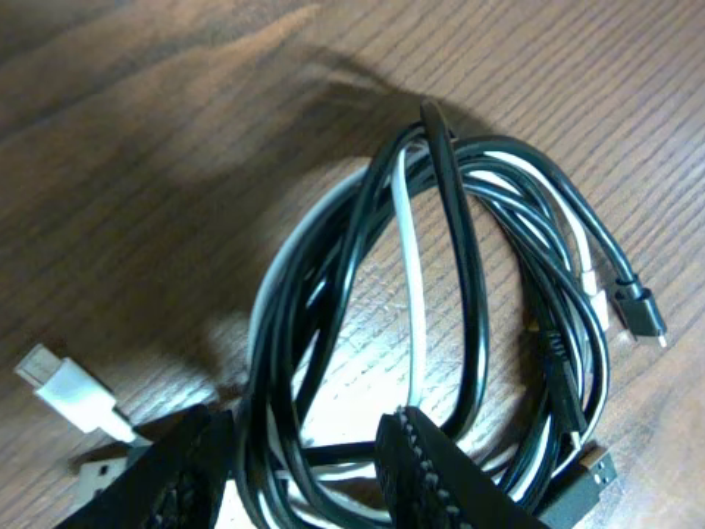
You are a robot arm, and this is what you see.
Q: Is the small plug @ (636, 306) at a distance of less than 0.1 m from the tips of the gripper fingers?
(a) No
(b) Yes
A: a
